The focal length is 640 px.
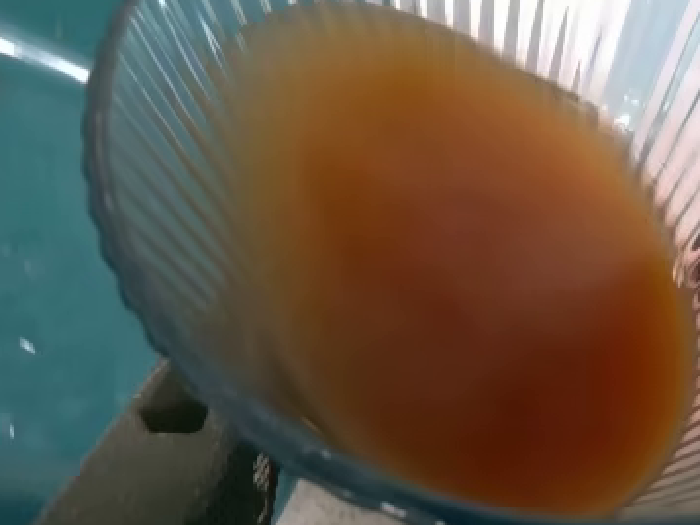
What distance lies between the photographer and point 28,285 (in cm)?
24.3

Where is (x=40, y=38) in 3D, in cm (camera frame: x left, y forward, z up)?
(11.1, 25.3, 8.2)

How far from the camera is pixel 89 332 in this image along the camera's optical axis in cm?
24.5

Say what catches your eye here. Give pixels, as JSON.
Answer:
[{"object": "ribbed translucent plastic cup", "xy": [573, 228]}]

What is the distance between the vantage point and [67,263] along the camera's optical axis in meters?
0.248

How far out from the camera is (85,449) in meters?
0.237

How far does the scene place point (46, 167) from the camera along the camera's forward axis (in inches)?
9.94

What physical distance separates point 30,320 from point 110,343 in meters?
0.027

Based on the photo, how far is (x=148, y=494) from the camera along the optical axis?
7.6 centimetres

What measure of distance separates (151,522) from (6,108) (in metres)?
0.221

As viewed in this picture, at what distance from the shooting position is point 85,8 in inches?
9.55

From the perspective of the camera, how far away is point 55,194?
0.252 m

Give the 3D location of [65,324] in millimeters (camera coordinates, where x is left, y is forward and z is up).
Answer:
(99, 244, -22)

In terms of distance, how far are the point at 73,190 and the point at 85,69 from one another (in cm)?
4.8

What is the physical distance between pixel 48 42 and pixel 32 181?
52 millimetres
